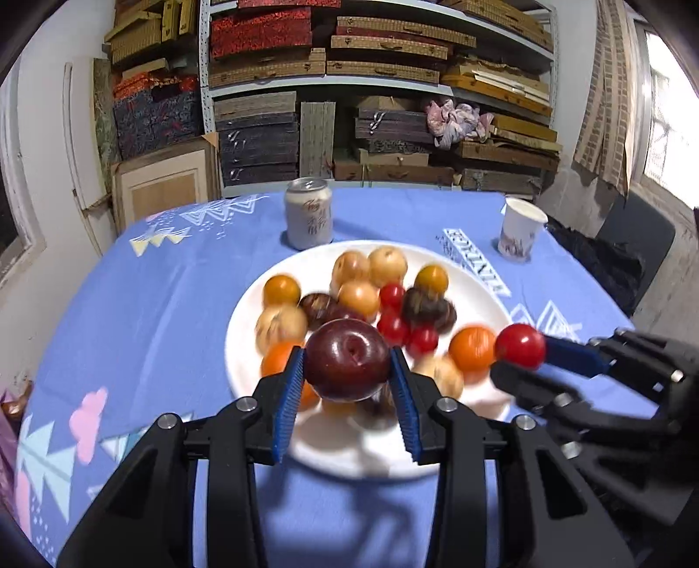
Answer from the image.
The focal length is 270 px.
Is this statement false or true: the red tomato at (520, 343) is larger than the paper cup in real life? false
To describe the red tomato at (520, 343) compared to the paper cup in real life, which word is accurate, smaller or bigger? smaller
Suppose the paper cup gets flicked horizontally so it crosses the whole picture before leaving. Does it go right or left? left
If this photo were turned upside down, which would then appear lower in it: the paper cup or the red tomato at (520, 343)? the paper cup
If you cut the photo vertically between the dark red plum and the red tomato at (520, 343), would the red tomato at (520, 343) be on the left-hand piece? no
From the camera's view, which side of the dark red plum should you push, right or left, to slide it away from the paper cup? right
